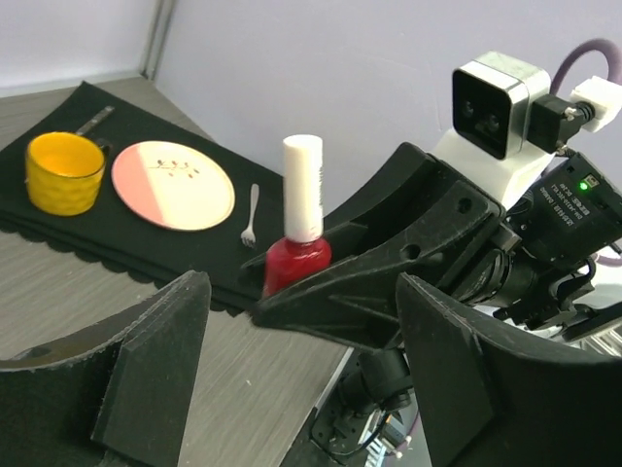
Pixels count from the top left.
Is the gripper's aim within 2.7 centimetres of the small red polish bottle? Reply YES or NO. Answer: YES
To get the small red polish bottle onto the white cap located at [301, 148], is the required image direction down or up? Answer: up
